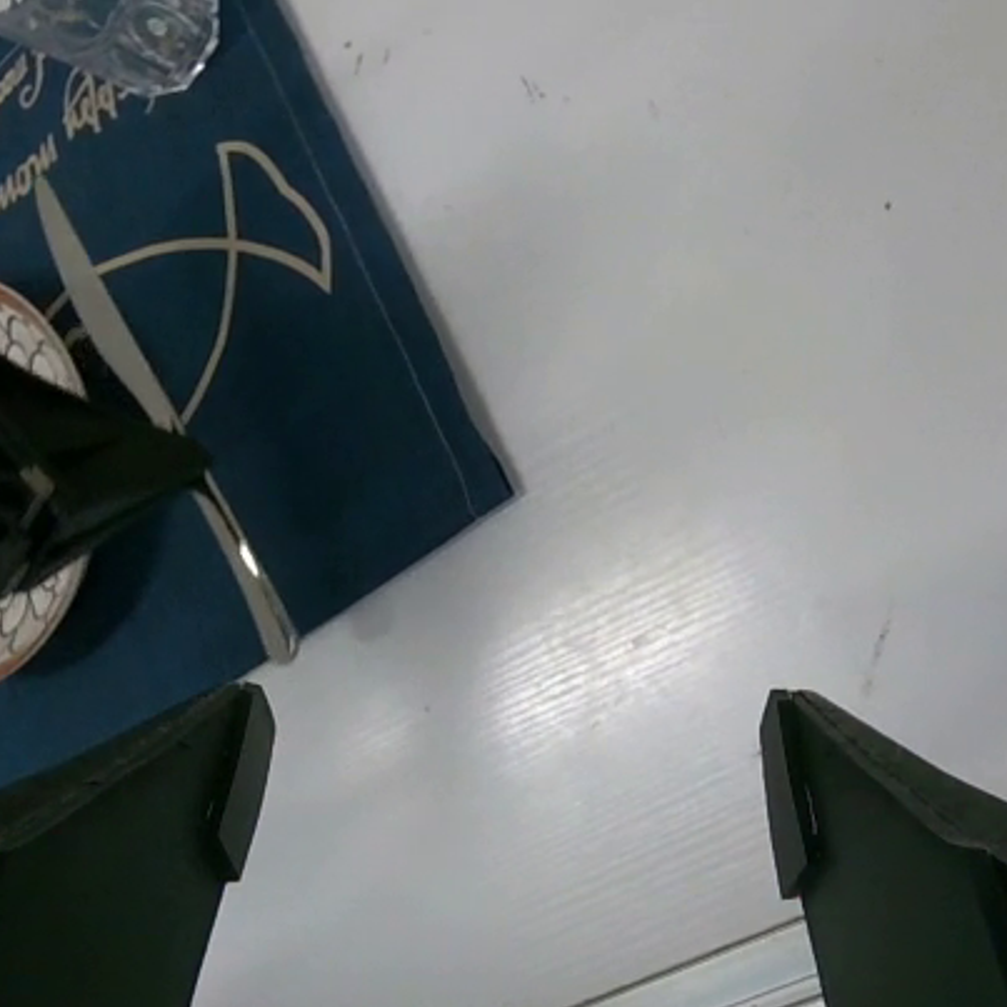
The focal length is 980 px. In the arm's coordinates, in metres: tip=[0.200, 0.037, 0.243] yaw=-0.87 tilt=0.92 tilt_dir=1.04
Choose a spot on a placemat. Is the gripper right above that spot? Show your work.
Placemat: pixel (241, 246)
Where the gripper would land: (793, 628)
Gap right in the image ≈ -0.249 m
Gap up in the image ≈ 0.170 m
Image right, in the arm's axes = (cos(yaw), sin(yaw)) = (cos(-0.87), sin(-0.87)) = (0.645, -0.764)
Image up, in the arm's axes = (-sin(yaw), cos(yaw)) = (0.764, 0.645)
Move = gap right * image right + gap up * image up = -0.249 * (0.645, -0.764) + 0.170 * (0.764, 0.645) = (-0.031, 0.300) m
Target = tip + move = (0.200, 0.037) + (-0.031, 0.300) = (0.169, 0.337) m
Distance to move = sqrt((-0.031)^2 + 0.300^2) = 0.302 m
Lined up (within 0.02 m)? 0.302 >= 0.02, so no
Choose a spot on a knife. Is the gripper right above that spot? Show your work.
Knife: pixel (96, 308)
Where the gripper would land: (793, 628)
Gap right in the image ≈ -0.338 m
Gap up in the image ≈ 0.150 m
Image right, in the arm's axes = (cos(yaw), sin(yaw)) = (cos(-0.87), sin(-0.87)) = (0.645, -0.764)
Image up, in the arm's axes = (-sin(yaw), cos(yaw)) = (0.764, 0.645)
Move = gap right * image right + gap up * image up = -0.338 * (0.645, -0.764) + 0.150 * (0.764, 0.645) = (-0.103, 0.355) m
Target = tip + move = (0.200, 0.037) + (-0.103, 0.355) = (0.097, 0.392) m
Distance to move = sqrt((-0.103)^2 + 0.355^2) = 0.370 m
Lined up (within 0.02 m)? 0.370 >= 0.02, so no
